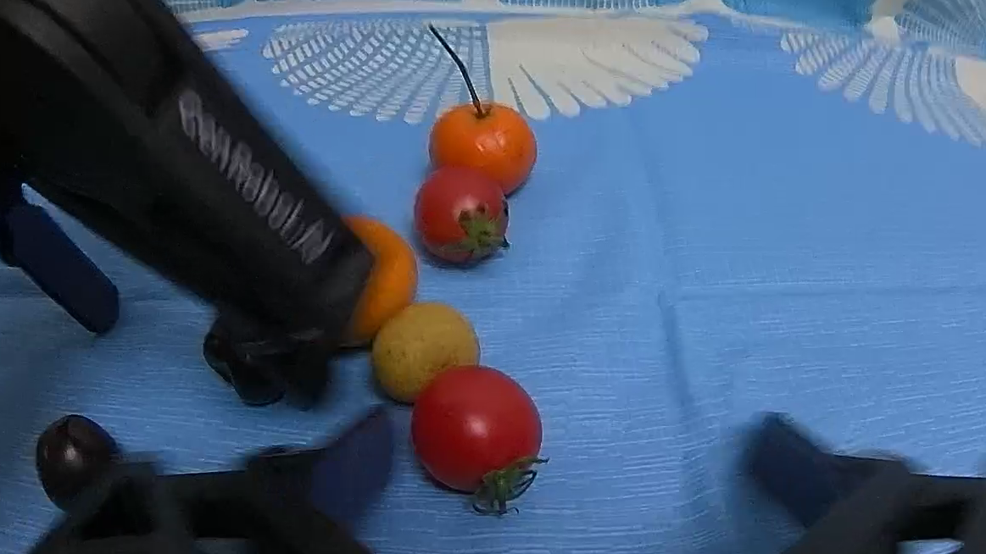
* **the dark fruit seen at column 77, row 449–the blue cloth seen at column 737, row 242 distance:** 21.1 cm.
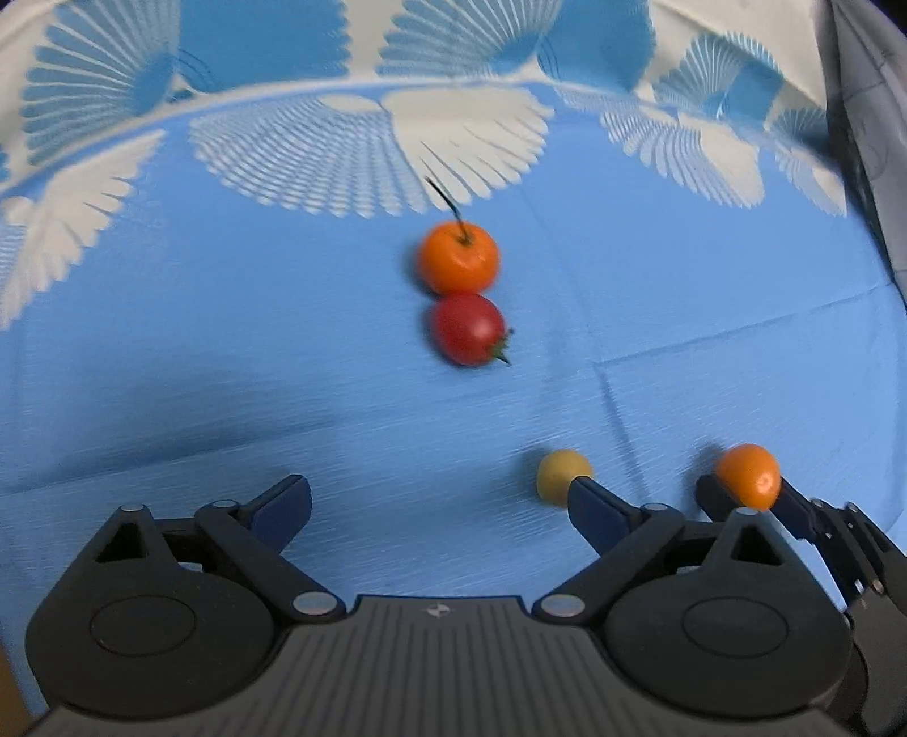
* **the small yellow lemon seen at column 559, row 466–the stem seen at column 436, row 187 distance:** 16.8 cm.
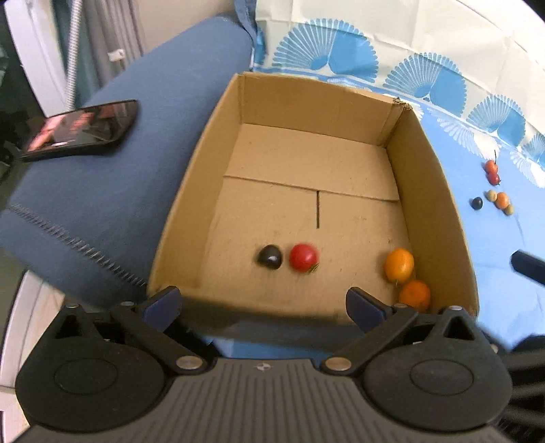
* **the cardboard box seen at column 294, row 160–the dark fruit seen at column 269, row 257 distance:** 17.5 cm.
